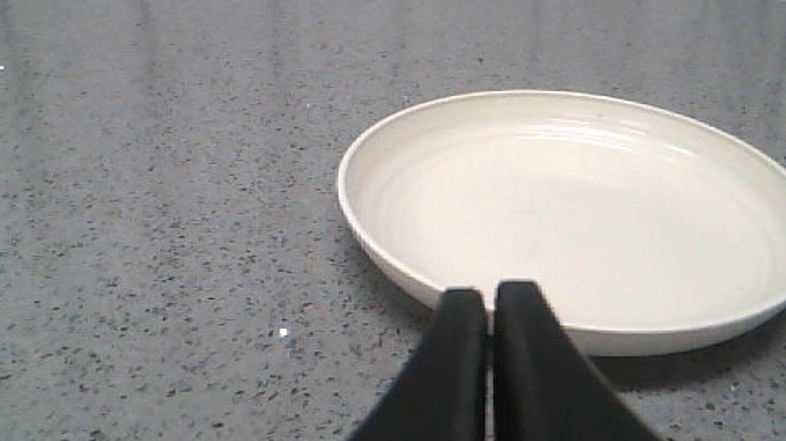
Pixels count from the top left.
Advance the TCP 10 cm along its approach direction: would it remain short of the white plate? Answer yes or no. yes
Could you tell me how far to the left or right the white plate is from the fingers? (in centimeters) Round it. right 8 cm
